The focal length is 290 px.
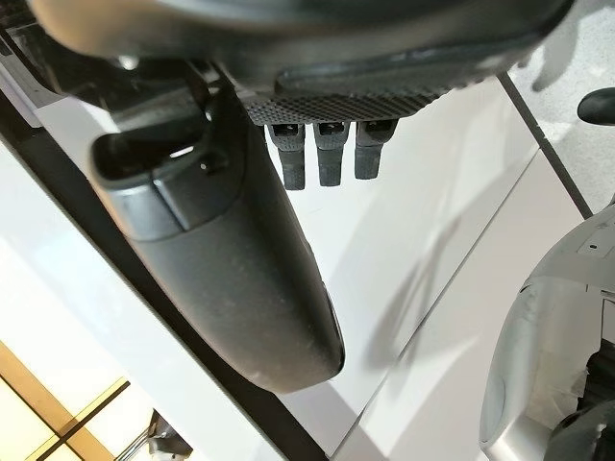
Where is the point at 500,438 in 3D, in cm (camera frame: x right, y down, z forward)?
(14.2, 14.6, 21.0)

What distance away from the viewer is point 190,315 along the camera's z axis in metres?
0.070

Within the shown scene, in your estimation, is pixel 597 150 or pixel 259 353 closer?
pixel 259 353

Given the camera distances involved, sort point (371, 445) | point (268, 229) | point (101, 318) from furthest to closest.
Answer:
point (371, 445) → point (101, 318) → point (268, 229)

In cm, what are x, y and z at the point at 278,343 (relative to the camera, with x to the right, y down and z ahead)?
(-0.7, 2.8, 7.7)

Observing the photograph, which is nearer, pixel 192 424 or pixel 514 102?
pixel 192 424

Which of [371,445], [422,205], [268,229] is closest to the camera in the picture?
[268,229]

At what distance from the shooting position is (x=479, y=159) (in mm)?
578

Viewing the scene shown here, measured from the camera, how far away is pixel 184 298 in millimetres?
66

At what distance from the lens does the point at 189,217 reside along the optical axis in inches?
2.12

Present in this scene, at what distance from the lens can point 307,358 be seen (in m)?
0.086

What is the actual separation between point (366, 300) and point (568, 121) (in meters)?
0.665

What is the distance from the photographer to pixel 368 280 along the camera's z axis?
375mm

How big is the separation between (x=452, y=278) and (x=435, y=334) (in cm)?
9.8

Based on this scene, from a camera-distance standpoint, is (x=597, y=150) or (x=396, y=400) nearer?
(x=396, y=400)

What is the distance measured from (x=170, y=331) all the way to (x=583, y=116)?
0.850 m

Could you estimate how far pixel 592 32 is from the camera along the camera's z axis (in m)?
0.541

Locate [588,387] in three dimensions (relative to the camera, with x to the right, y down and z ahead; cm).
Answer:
(21.1, 11.1, 21.3)

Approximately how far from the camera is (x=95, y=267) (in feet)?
0.761

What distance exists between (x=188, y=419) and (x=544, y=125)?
873mm

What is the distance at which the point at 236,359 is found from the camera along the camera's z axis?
80 millimetres

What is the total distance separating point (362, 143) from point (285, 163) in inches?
1.65
